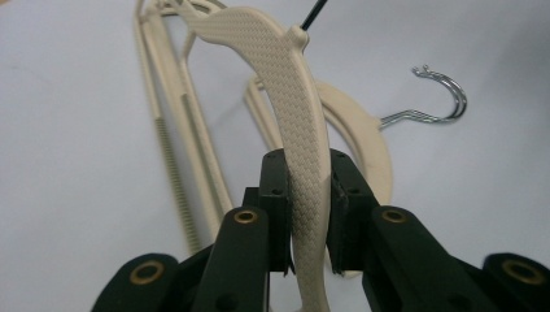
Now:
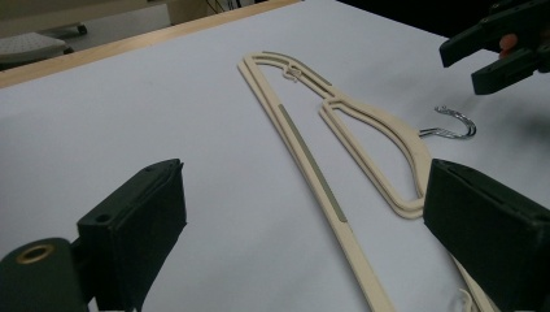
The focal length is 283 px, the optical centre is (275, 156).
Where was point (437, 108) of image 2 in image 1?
[417, 70]
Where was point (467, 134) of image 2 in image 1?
[452, 115]
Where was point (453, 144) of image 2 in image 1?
[430, 133]
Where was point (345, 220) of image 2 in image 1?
hidden
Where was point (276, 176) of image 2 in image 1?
[169, 222]
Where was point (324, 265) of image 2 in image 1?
out of view
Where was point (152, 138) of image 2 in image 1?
[3, 171]
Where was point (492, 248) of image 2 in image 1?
on the gripper
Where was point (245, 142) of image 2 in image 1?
[133, 164]
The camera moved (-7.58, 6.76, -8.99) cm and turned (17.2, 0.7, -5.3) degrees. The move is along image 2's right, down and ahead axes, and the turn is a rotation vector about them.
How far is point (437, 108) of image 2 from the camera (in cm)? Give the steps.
Match in image 1: (417, 70)
Lens distortion: small
Without the rotation = (417, 70) rotated by (-17.2, -0.7, 5.3) degrees = (411, 170)
Disparity in y = 170 - 108 = 62 px
Pixels from centre = 170 - 156 = 14 px
Depth = (focal length · move down - pixels from centre · move ahead) / disparity = (283 · 6.76 - 14 · (-8.99)) / 62 = (1913.08 - (-125.86)) / 62 = 2038.94 / 62 = 32.9 cm
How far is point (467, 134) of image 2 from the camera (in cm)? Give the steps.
Match in image 1: (452, 115)
Lens distortion: small
Without the rotation = (452, 115) rotated by (-17.2, -0.7, 5.3) degrees = (448, 217)
Disparity in y = 217 - 134 = 83 px
Pixels from centre = 217 - 156 = 61 px
Depth = (focal length · move down - pixels from centre · move ahead) / disparity = (283 · 6.76 - 61 · (-8.99)) / 83 = (1913.08 - (-548.39)) / 83 = 2461.47 / 83 = 29.7 cm
